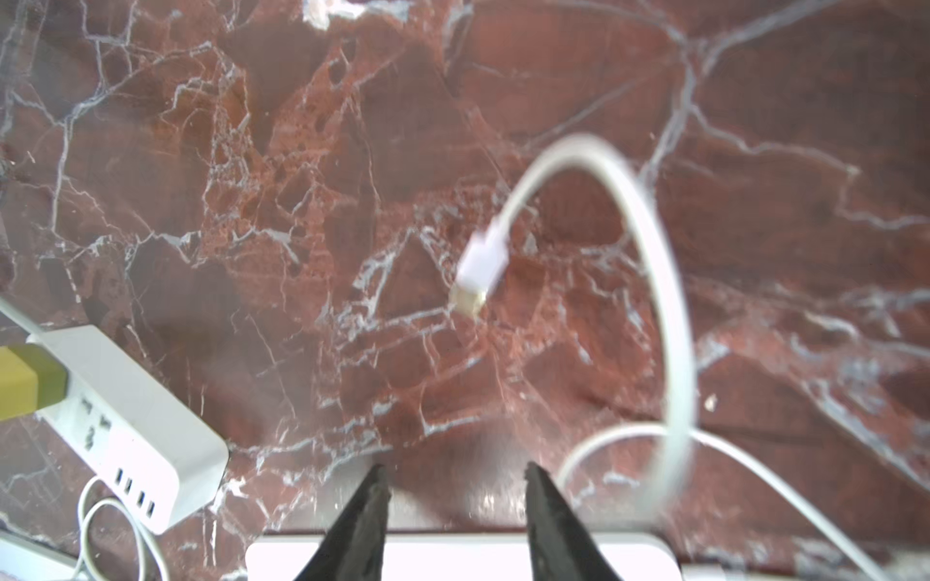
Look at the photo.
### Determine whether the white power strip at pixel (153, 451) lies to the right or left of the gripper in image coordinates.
Left.

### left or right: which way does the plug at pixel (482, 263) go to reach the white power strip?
Left.

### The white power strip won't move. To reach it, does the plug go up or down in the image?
Down.

